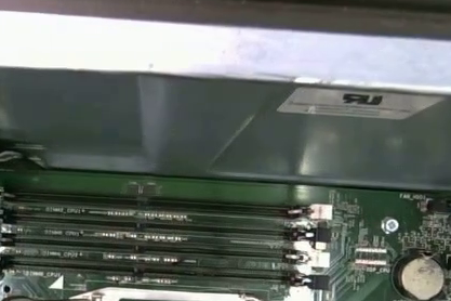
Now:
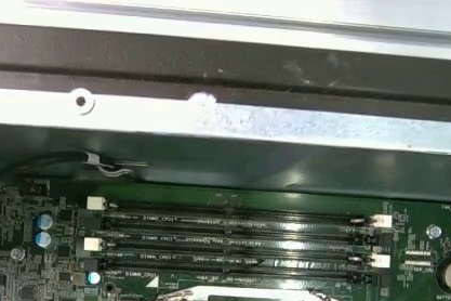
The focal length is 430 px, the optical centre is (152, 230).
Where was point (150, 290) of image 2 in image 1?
[54, 292]
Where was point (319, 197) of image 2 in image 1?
[249, 184]
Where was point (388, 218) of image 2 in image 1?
[329, 208]
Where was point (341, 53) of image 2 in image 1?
out of view
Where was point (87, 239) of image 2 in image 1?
out of view
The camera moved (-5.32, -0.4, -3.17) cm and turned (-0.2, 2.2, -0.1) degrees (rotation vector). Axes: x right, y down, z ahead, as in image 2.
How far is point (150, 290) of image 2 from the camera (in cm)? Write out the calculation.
Match in image 1: (54, 292)
Lens distortion: small
Without the rotation = (54, 292) rotated by (0.2, -2.2, 0.1) degrees = (36, 291)
Shift in x = 36 − 150 = -114 px
Pixels from centre = 36 − 152 = -116 px
Depth = (focal length × move right − pixels from centre × move ahead) / shift = (430 × (-5.32) − (-116) × (-3.17)) / (-114) = (-2287.6 − 367.72) / (-114) = -2655.32 / (-114) = 23.3 cm
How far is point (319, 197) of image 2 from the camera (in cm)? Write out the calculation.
Match in image 1: (249, 184)
Lens distortion: small
Without the rotation = (249, 184) rotated by (0.2, -2.2, 0.1) degrees = (232, 183)
Shift in x = 232 − 319 = -87 px
Pixels from centre = 232 − 152 = 80 px
Depth = (focal length × move right − pixels from centre × move ahead) / shift = (430 × (-5.32) − 80 × (-3.17)) / (-87) = (-2287.6 − (-253.6)) / (-87) = -2034 / (-87) = 23.4 cm
